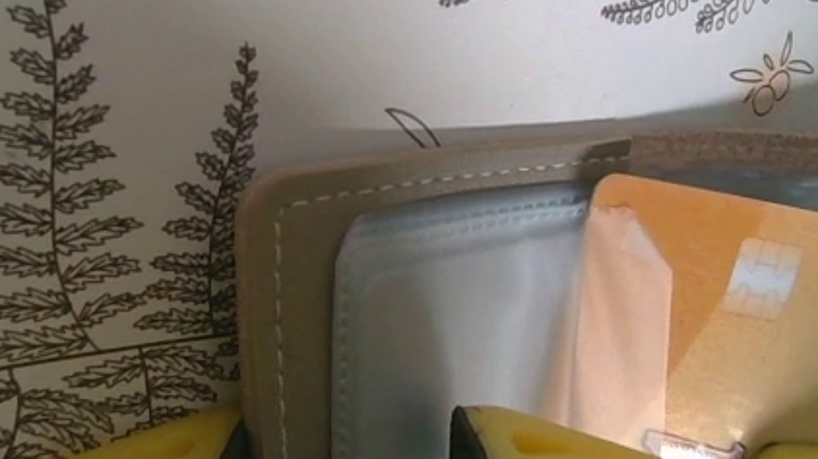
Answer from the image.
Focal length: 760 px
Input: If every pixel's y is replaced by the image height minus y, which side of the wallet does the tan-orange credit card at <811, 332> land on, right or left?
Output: Right
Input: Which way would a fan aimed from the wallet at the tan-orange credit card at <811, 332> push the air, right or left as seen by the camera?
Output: Right
